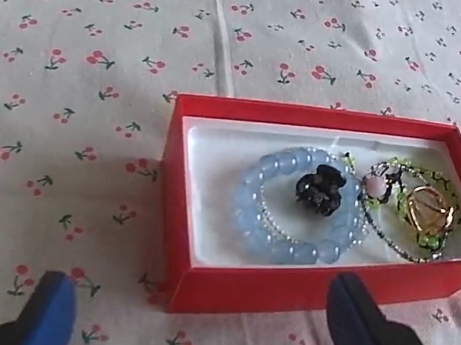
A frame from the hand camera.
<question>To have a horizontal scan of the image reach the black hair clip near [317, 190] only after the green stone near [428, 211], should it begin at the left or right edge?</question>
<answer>Right.</answer>
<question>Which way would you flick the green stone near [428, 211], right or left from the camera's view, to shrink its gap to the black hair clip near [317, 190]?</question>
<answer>Left.</answer>
